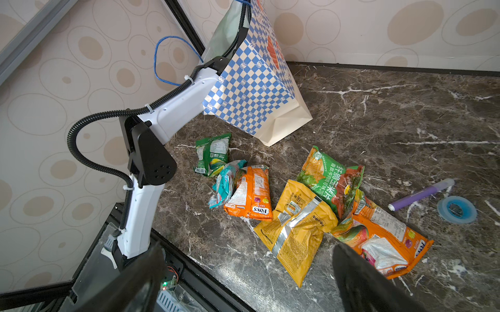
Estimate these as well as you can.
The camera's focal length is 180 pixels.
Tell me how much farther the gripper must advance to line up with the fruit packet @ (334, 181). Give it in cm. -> Around 28.7cm
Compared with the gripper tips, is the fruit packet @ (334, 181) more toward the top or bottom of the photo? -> Top
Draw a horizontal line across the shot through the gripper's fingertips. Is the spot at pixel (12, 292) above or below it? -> Below
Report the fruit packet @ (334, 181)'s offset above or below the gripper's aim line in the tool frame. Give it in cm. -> Down 15.2cm
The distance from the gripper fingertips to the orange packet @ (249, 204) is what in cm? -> Around 37.1cm
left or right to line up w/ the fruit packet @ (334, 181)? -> Right
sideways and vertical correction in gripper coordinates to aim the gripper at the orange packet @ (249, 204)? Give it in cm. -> Left 0.3cm, then down 22.5cm
